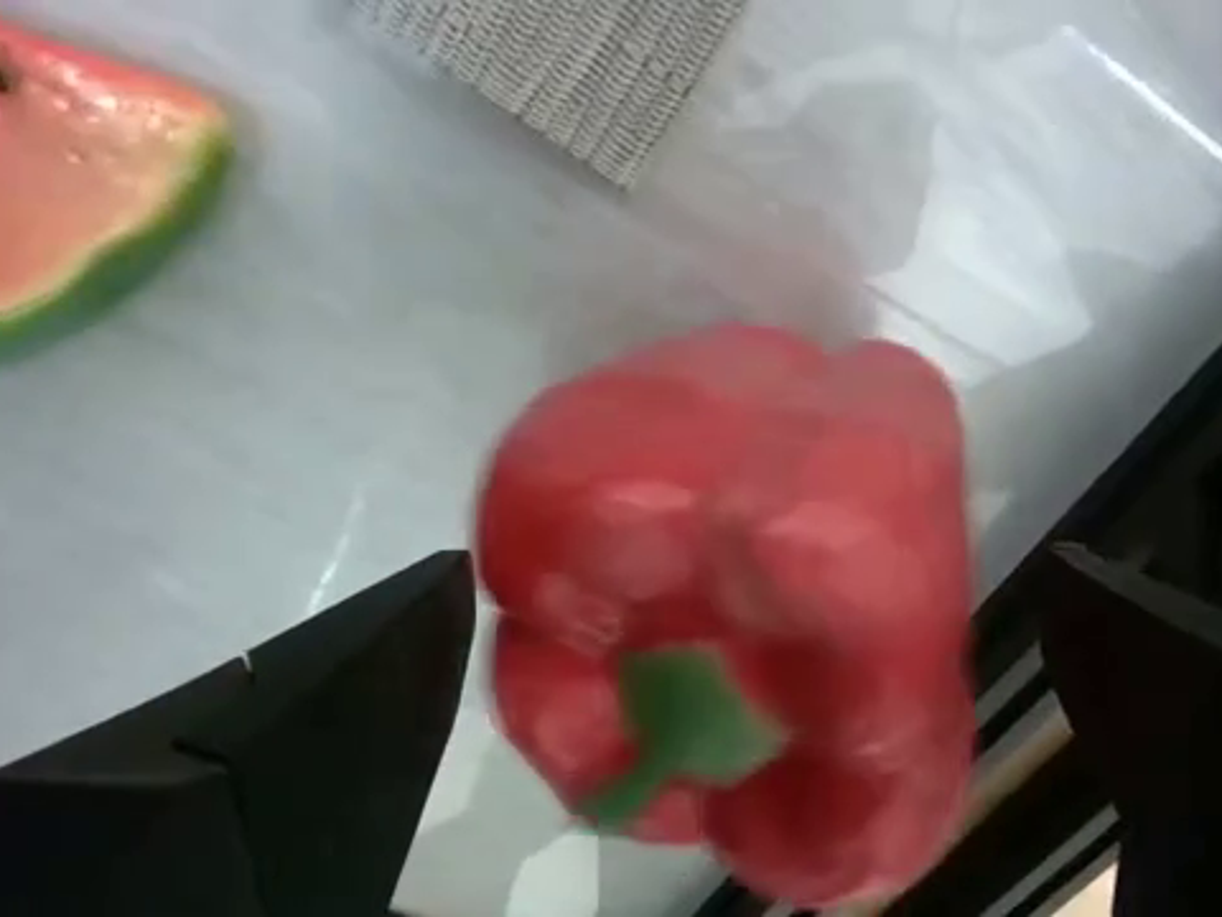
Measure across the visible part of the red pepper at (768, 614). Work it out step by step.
Actual span ≈ 6.1 cm
Endpoints: (494, 624), (967, 608)
Span in the image = √((967 - 494)² + (624 - 608)²) = 473 px
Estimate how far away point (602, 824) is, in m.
0.11
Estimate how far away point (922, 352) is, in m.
0.16
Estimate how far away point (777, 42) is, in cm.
13.0
